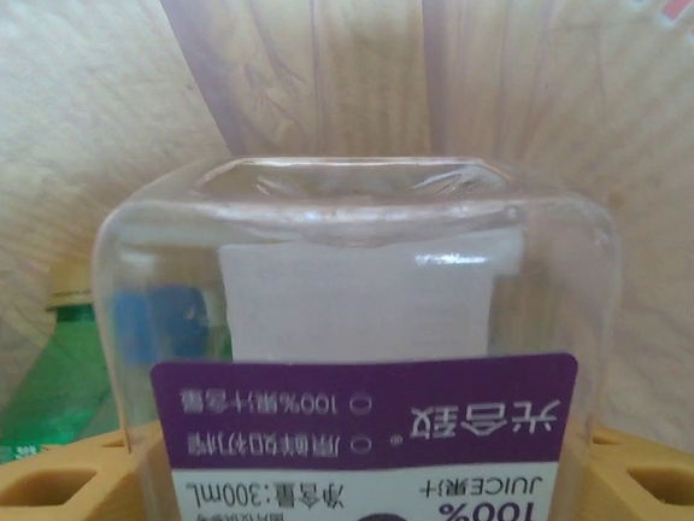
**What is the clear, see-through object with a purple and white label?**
It is an upside-down plastic juice bottle.

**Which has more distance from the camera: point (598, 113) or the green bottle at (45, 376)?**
the green bottle at (45, 376)

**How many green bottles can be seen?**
One

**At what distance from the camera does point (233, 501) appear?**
0.062m

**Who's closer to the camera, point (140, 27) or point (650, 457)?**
point (650, 457)

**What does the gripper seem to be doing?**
It seems to be holding or picking up an empty plastic bottle.

